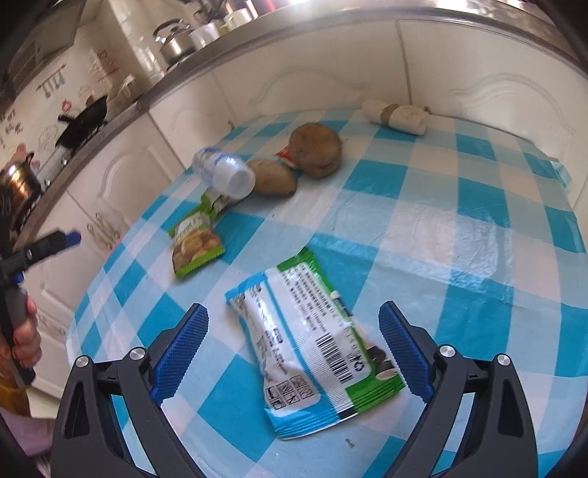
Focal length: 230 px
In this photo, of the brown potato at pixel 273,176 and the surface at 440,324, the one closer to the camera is the surface at 440,324.
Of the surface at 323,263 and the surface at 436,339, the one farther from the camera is the surface at 323,263.
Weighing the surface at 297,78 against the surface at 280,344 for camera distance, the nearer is the surface at 280,344.
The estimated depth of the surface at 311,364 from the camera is 10.9 cm.
